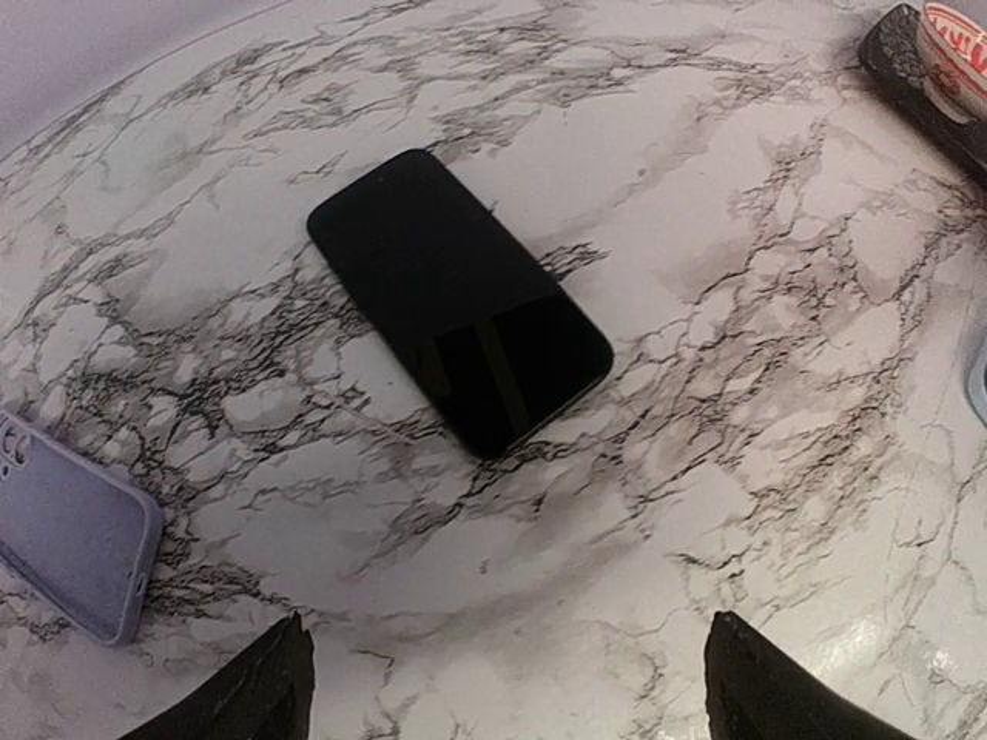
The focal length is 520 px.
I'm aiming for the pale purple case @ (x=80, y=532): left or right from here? left
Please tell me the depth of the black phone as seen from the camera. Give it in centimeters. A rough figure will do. 21
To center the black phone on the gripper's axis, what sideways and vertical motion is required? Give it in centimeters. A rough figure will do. 1 left, 2 up
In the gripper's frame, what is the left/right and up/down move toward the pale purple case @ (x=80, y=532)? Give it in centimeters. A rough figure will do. 21 left, 6 down
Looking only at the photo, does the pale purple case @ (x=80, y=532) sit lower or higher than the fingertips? higher
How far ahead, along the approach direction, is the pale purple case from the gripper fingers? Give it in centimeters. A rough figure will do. 8
